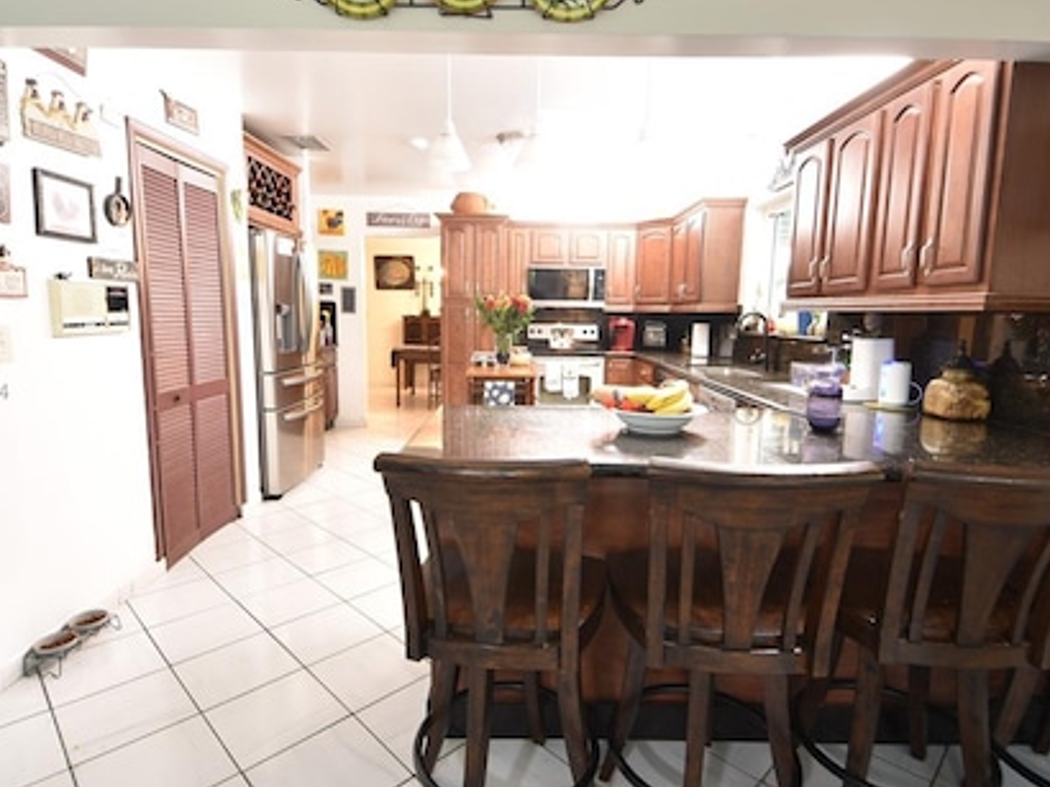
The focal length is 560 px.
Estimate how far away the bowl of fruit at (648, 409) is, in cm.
181.3
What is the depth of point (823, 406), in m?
1.91
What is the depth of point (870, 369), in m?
2.61
